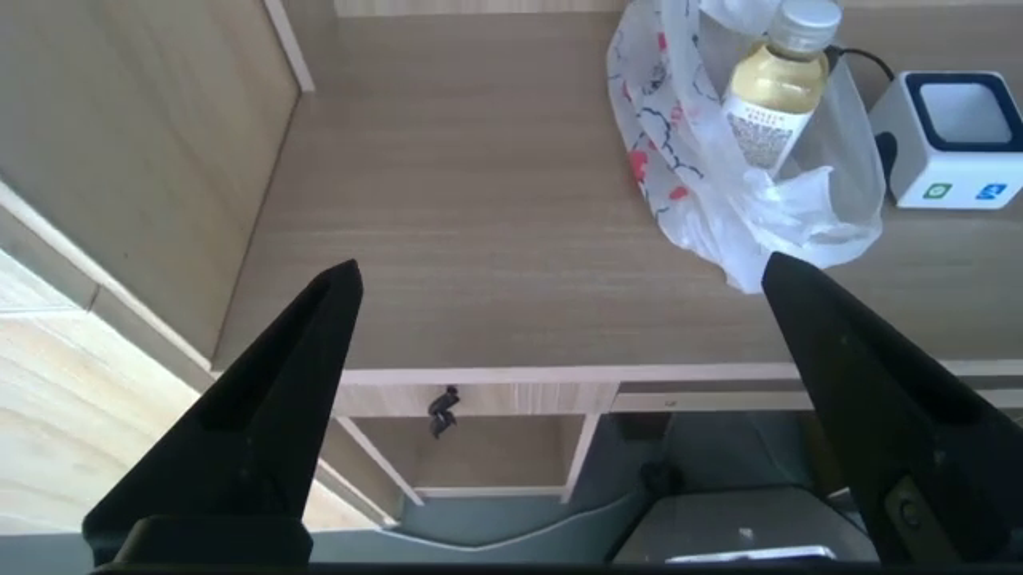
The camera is 35 cm above the work surface.
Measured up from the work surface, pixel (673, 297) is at 0 cm.
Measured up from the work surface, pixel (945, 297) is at 0 cm.
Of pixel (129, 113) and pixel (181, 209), pixel (129, 113) is higher.
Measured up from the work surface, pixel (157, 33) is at 16 cm.
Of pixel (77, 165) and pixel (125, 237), pixel (77, 165) is higher.
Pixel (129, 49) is 17 cm above the work surface.
